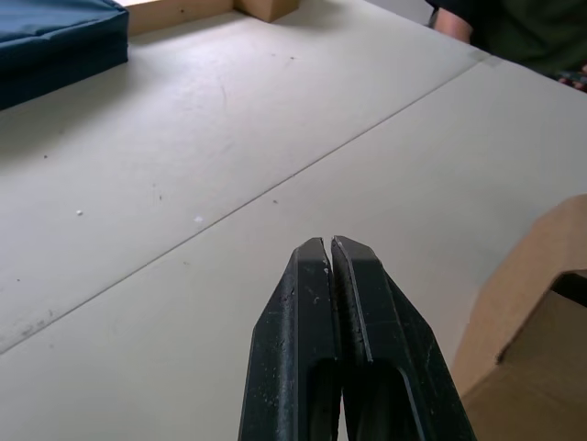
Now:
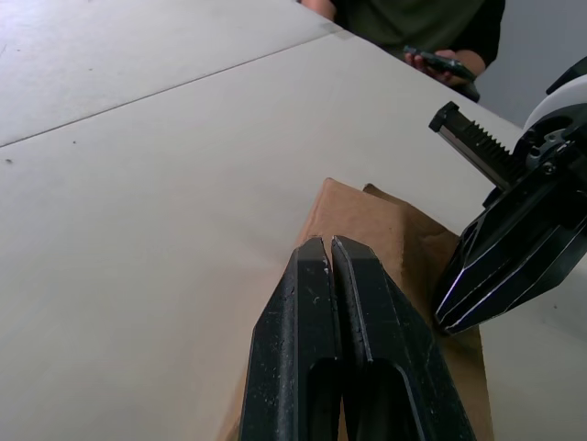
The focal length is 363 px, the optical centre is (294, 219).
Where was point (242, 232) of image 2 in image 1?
[437, 256]
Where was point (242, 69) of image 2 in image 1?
[409, 110]
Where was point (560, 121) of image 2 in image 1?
out of view
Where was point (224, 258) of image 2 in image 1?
[427, 276]
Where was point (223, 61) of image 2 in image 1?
[392, 104]
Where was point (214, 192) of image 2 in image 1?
[409, 222]
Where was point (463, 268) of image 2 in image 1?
out of view
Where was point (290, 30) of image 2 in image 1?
[441, 65]
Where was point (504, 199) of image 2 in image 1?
out of view
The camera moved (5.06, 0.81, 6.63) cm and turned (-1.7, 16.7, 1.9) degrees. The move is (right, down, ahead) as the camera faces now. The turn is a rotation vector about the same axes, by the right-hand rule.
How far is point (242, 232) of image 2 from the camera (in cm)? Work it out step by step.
In image 1: (437, 256)
Lens distortion: small
Without the rotation = (437, 256) rotated by (1.7, -16.7, -1.9) degrees = (325, 240)
Parallax in x = 325 - 242 = 83 px
Pixels from centre = 325 - 294 = 31 px
Depth = (focal length * move right - pixels from centre * move ahead) / parallax = (363 * 5.06 - 31 * 6.63) / 83 = (1836.78 - 205.53) / 83 = 1631.25 / 83 = 19.7 cm
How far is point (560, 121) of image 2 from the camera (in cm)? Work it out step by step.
In image 1: out of view, so can't triangulate
Depth ~ 14.5 cm
